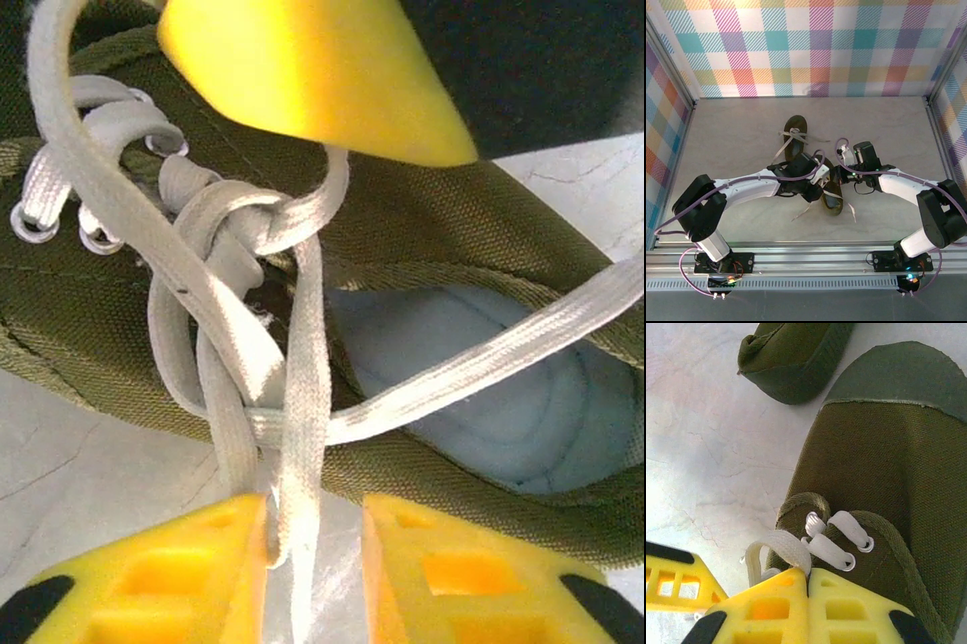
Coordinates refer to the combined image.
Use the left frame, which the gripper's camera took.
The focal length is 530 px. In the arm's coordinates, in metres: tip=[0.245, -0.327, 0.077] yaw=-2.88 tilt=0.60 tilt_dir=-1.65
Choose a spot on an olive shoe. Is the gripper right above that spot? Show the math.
Olive shoe: pixel (24, 296)
Where the gripper would land: (316, 523)
Offset right in the picture: about -0.050 m
Offset up in the picture: about 0.040 m
Picture right, in the arm's axes = (cos(yaw), sin(yaw)) = (cos(-2.88), sin(-2.88)) = (-0.966, -0.259)
Picture up, in the arm's axes = (-sin(yaw), cos(yaw)) = (0.259, -0.966)
Move = offset right * picture right + offset up * picture up = -0.050 * (-0.966, -0.259) + 0.040 * (0.259, -0.966) = (0.059, -0.026) m
Target = tip + move = (0.245, -0.327) + (0.059, -0.026) = (0.304, -0.353) m
Length of the move = sqrt(0.059^2 + (-0.026)^2) = 0.064 m
Lined up (within 0.02 m)? 0.064 >= 0.02, so no
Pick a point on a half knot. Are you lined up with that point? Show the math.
Half knot: pixel (241, 221)
Where the gripper would land: (316, 523)
Offset right in the picture: about -0.013 m
Offset up in the picture: about 0.052 m
Picture right, in the arm's axes = (cos(yaw), sin(yaw)) = (cos(-2.88), sin(-2.88)) = (-0.966, -0.259)
Picture up, in the arm's axes = (-sin(yaw), cos(yaw)) = (0.259, -0.966)
Move = offset right * picture right + offset up * picture up = -0.013 * (-0.966, -0.259) + 0.052 * (0.259, -0.966) = (0.026, -0.047) m
Target = tip + move = (0.245, -0.327) + (0.026, -0.047) = (0.271, -0.374) m
Length of the move = sqrt(0.026^2 + (-0.047)^2) = 0.054 m
Lined up (within 0.02 m)? 0.054 >= 0.02, so no
